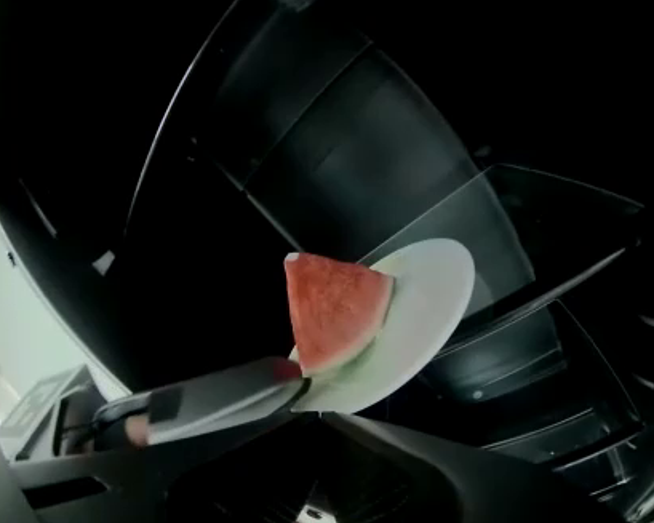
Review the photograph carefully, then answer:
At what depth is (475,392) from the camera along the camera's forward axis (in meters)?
0.445

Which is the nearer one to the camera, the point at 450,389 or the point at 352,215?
the point at 352,215

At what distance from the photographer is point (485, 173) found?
264 millimetres

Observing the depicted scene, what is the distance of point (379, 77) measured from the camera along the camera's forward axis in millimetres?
256

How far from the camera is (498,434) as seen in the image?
32.8 cm

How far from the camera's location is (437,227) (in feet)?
1.026

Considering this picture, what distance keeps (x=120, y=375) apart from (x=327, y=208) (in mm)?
317

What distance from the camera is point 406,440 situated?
0.070 metres

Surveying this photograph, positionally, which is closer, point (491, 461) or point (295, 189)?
point (491, 461)

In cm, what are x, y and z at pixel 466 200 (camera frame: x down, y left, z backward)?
(-8.3, -17.9, -28.9)

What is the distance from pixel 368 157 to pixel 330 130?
0.061 meters

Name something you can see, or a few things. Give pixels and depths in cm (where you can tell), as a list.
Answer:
- glass shelf [557,232]
- drawer [517,368]: 38.9 cm

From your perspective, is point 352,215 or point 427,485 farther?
point 352,215

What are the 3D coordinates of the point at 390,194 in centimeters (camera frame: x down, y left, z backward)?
(-9.2, -8.6, -32.2)

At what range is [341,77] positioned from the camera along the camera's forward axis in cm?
26.6

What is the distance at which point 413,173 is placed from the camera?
0.303m

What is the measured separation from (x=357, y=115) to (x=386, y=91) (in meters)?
0.045

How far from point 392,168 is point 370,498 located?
328mm
